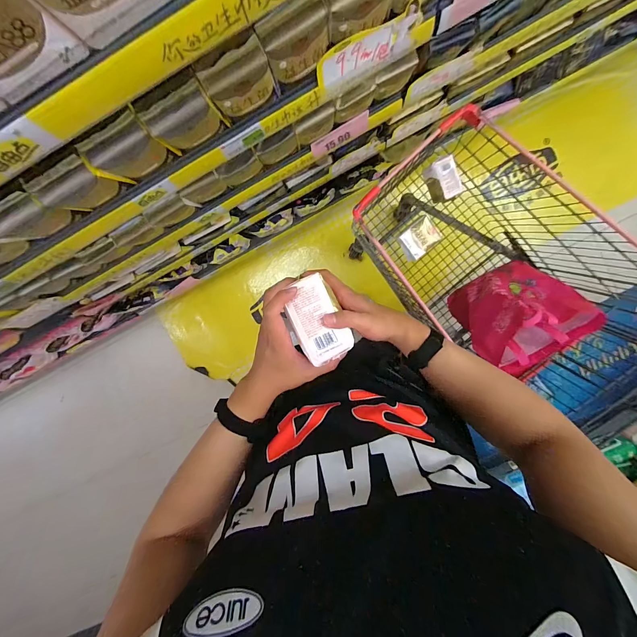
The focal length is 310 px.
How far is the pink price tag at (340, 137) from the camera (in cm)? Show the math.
Edges: (312, 154), (368, 119)
True size ~ 15.9 cm
Size in pixels = sqrt((368 - 312)**2 + (154 - 119)**2) = 66 px
Depth = focal length * true size / size in pixels = 310 * 15.9 / 66 = 74.7 cm
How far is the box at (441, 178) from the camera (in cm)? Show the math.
Edges: (436, 160), (451, 199)
True size ~ 12.2 cm
Size in pixels = sqrt((451 - 436)**2 + (199 - 160)**2) = 42 px
Depth = focal length * true size / size in pixels = 310 * 12.2 / 42 = 90.0 cm
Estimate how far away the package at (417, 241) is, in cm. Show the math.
Edges: (403, 253), (435, 225)
True size ~ 12.7 cm
Size in pixels = sqrt((435 - 403)**2 + (253 - 225)**2) = 43 px
Depth = focal length * true size / size in pixels = 310 * 12.7 / 43 = 91.6 cm
